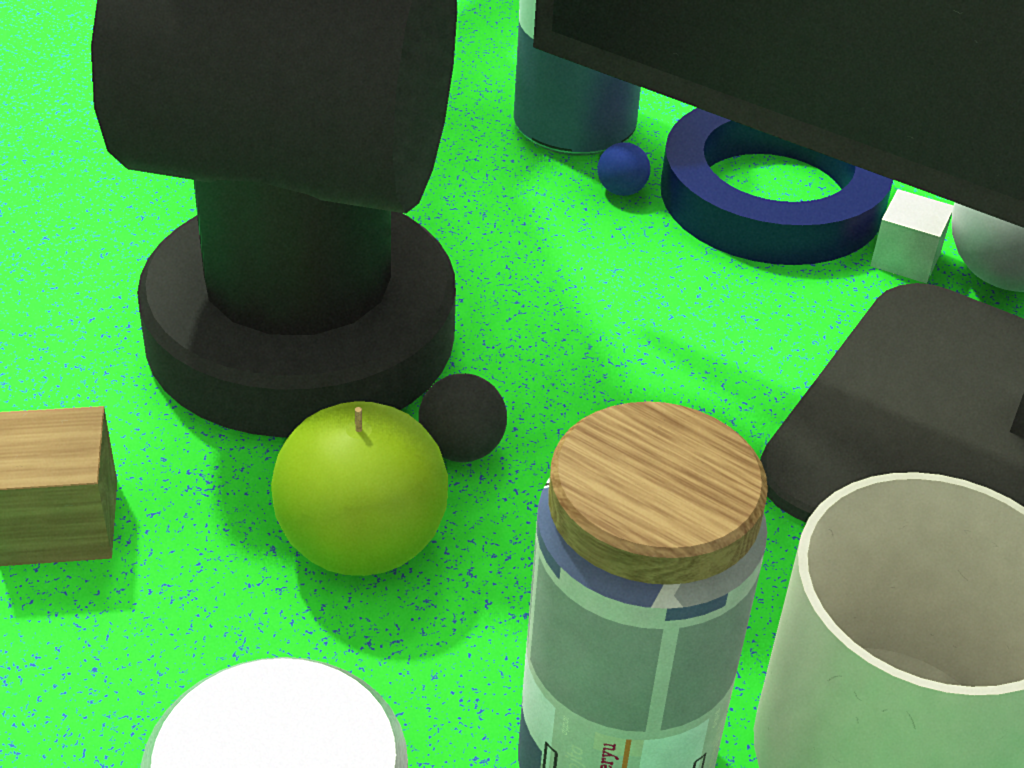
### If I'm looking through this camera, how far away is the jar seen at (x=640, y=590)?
Close to 43.6 centimeters.

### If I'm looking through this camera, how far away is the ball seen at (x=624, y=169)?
Close to 77.8 centimeters.

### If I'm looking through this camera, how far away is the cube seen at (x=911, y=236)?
Close to 74.3 centimeters.

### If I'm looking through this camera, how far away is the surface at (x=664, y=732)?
Close to 47.6 centimeters.

